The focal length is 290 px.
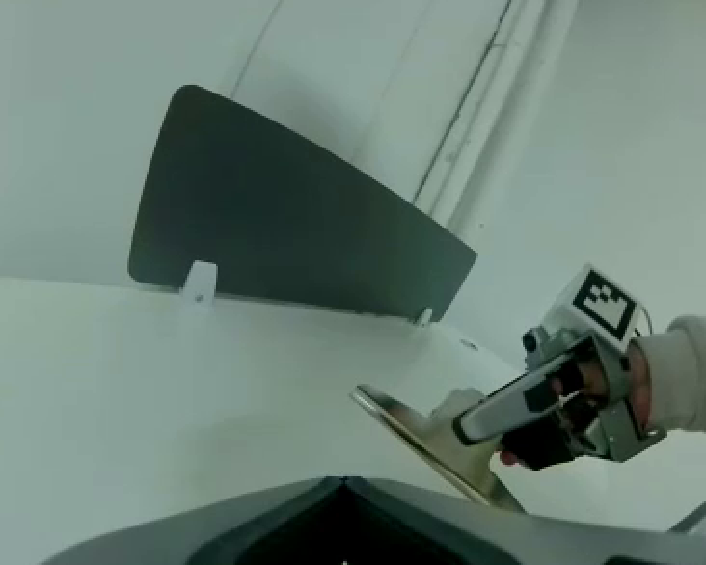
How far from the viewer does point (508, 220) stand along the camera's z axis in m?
0.82

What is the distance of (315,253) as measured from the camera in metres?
0.48

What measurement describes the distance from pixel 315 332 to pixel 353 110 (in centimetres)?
45.3

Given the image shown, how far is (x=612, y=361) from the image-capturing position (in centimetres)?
17.3

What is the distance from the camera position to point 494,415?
0.20 m

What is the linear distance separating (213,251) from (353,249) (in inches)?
9.56

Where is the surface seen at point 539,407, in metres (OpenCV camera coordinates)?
(0.146, 0.091, 0.190)

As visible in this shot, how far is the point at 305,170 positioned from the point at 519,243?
2.231ft

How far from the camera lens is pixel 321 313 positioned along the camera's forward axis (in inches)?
21.29

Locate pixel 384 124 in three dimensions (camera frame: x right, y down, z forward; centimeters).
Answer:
(7.1, -35.5, 63.5)

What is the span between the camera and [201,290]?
0.37m

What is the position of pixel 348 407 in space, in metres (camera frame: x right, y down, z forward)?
(-0.005, 0.145, 0.315)

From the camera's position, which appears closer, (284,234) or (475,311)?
(284,234)

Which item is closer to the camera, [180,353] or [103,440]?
[103,440]

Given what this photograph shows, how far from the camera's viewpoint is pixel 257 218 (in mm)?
392

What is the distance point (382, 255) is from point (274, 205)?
0.25m

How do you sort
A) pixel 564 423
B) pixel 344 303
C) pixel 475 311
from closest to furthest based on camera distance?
pixel 564 423 → pixel 344 303 → pixel 475 311

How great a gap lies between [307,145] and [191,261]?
0.713ft

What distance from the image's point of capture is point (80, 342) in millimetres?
213

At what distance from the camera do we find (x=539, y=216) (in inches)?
30.86

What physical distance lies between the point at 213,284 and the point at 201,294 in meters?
0.02

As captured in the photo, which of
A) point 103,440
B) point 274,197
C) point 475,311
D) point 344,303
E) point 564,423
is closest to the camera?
point 103,440
